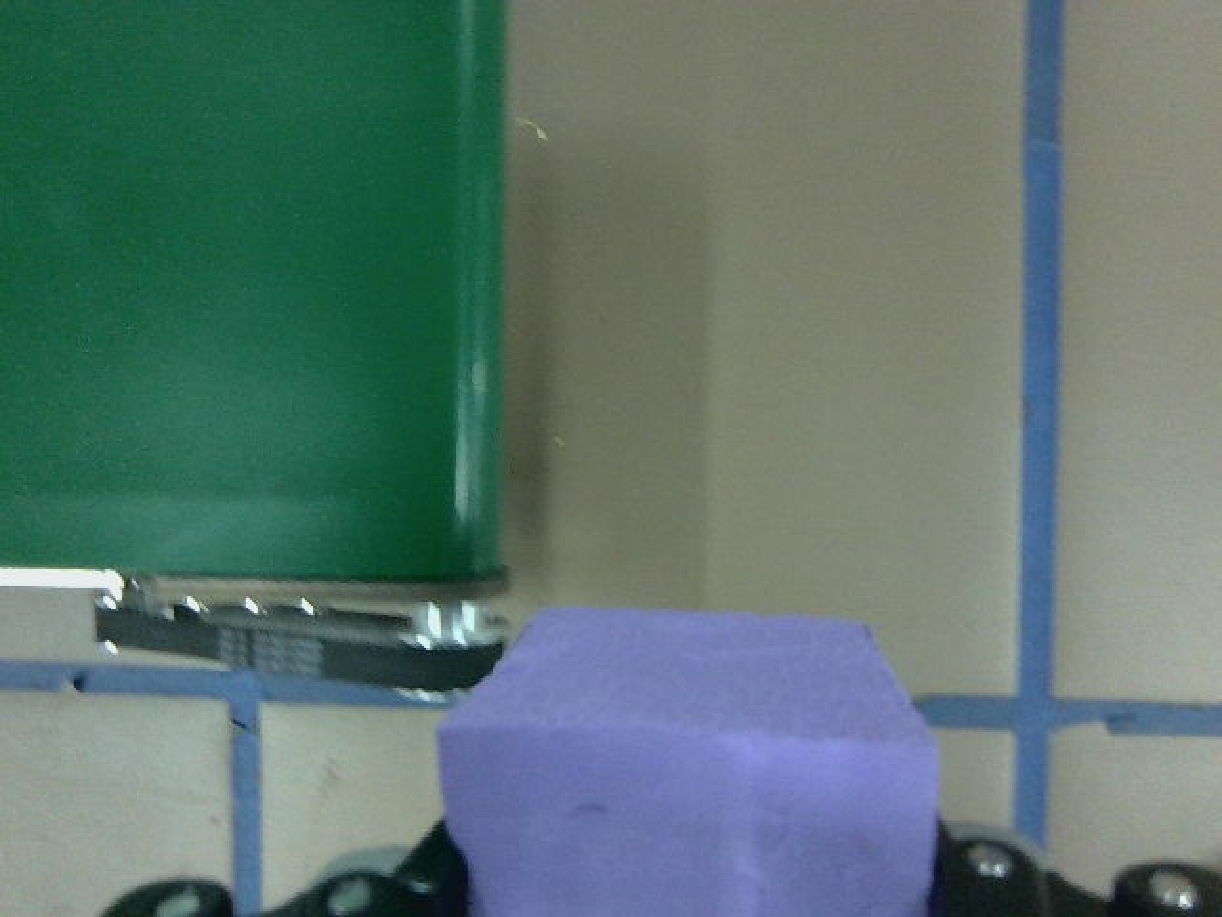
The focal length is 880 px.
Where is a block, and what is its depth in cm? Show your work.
Position in the image: (686, 763)
Edges: (440, 762), (938, 762)
Span in pixels = 938 - 440 = 498 px
Physical span ~ 6.8 cm
Distance = focal length * physical span / span in pixels = 880 * 6.8 / 498 = 12.0 cm
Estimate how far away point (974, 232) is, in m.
0.261
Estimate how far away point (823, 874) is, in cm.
12.2
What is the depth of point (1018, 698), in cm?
27.3
